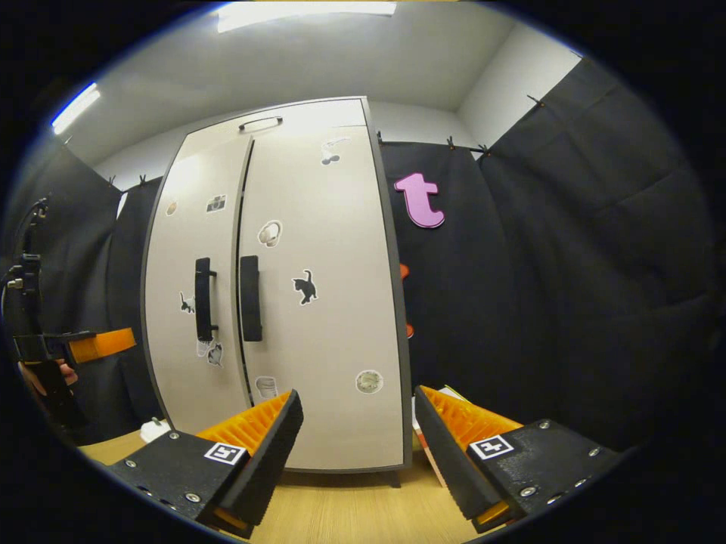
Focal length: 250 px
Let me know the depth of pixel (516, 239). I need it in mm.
843
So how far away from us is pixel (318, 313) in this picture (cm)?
26.1
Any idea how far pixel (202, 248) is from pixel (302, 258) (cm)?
13.6
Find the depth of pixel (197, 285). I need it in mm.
219
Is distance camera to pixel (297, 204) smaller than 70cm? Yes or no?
Yes.
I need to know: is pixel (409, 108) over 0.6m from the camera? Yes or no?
Yes.
